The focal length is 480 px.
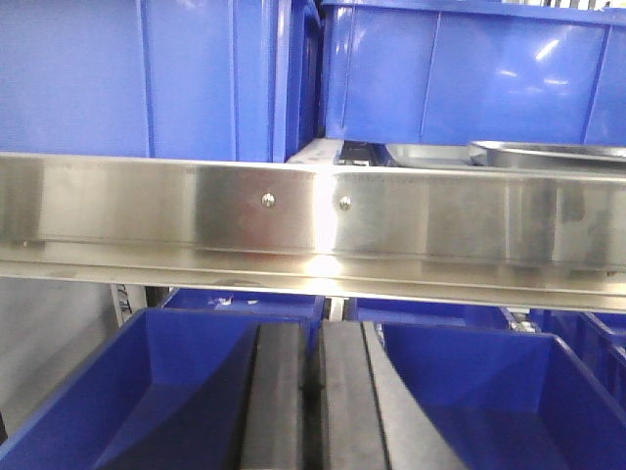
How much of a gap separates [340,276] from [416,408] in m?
0.294

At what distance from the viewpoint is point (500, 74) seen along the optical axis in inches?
22.97

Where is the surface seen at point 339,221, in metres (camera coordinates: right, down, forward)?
(0.028, 0.005, 0.356)

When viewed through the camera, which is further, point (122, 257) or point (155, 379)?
point (155, 379)

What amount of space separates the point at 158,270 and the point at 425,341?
0.608 meters

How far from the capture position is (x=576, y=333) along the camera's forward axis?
2.822 feet

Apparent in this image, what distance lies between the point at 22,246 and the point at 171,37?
0.655 feet

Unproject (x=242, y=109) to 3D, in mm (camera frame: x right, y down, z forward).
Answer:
(-45, -80, 368)

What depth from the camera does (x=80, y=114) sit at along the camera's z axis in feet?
1.196

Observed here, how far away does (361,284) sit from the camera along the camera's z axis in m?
0.373

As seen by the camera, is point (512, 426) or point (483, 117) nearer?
point (483, 117)

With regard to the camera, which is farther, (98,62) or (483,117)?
(483,117)

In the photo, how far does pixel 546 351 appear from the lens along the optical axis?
872mm

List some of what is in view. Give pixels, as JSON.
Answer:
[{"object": "silver trays", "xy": [549, 154]}]

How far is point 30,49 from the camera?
354mm

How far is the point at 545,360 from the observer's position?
874 millimetres

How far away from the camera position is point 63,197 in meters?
0.368

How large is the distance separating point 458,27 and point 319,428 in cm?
58.7
